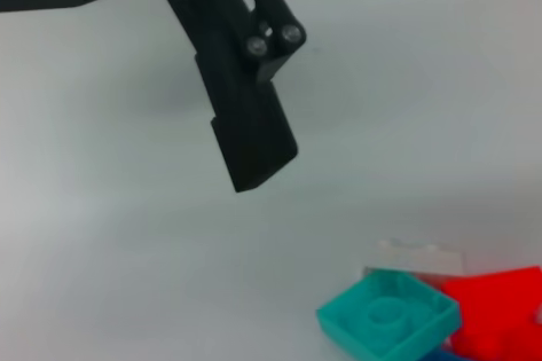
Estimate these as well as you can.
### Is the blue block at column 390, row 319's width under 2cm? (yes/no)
no

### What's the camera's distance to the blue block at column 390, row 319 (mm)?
The depth is 217mm.

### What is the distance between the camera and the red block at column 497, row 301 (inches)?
9in.

